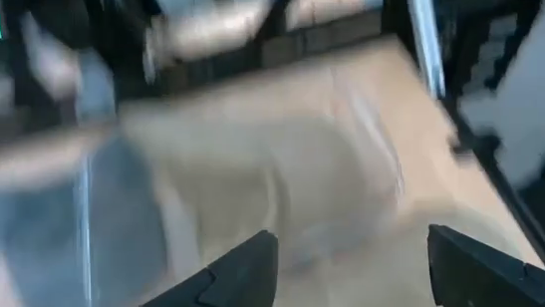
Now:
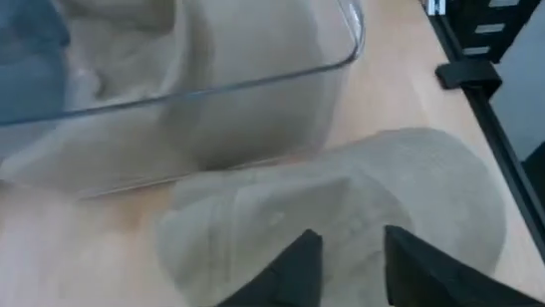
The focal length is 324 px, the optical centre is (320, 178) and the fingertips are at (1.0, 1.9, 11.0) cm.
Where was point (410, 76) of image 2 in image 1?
[428, 153]
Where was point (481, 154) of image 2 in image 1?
[500, 219]
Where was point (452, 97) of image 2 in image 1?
[468, 169]
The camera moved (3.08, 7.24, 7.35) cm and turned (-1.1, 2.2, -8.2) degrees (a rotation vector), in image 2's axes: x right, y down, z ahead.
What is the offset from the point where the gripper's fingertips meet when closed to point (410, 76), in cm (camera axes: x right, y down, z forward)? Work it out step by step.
Match in image 1: (428, 153)
Lens distortion: small
Corrected for the turn = (428, 153) rotated by (1.1, -2.2, 8.2) degrees = (417, 162)
Shift in y = 162 − 76 = 86 px
Pixels from centre = 162 − 178 = -16 px
Depth = (focal length × move down − pixels from centre × move ahead) / shift = (324 × 7.24 − (-16) × 7.35) / 86 = (2345.76 − (-117.6)) / 86 = 2463.36 / 86 = 28.6 cm
Right of the camera = (x − centre x) × depth / focal length = (410 − 320) × 28.6 / 324 = 7.9 cm
Down from the camera = (y − centre y) × depth / focal length = (76 − 178) × 28.6 / 324 = -9.0 cm
From the fingertips = (right, down, depth) − fingertips = (7.9, -9.0, 28.6) − (1.0, 1.9, 11.0) = (6.9, -10.9, 17.6) cm
Is that point where the fingertips would close? no
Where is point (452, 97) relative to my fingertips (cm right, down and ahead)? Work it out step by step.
Match in image 1: (468, 169)
Lens distortion: small
Corrected for the turn = (468, 169) rotated by (1.1, -2.2, 8.2) degrees = (453, 183)
Shift in y = 183 − 97 = 86 px
Pixels from centre = 183 − 178 = 5 px
Depth = (focal length × move down − pixels from centre × move ahead) / shift = (324 × 7.24 − 5 × 7.35) / 86 = (2345.76 − 36.75) / 86 = 2309.01 / 86 = 26.8 cm
Right of the camera ≈ 11.1 cm
Down from the camera ≈ -6.8 cm
From the fingertips = (right, down, depth) − fingertips = (11.1, -6.8, 26.8) − (1.0, 1.9, 11.0) = (10.1, -8.7, 15.8) cm
Is that point where the fingertips would close? no
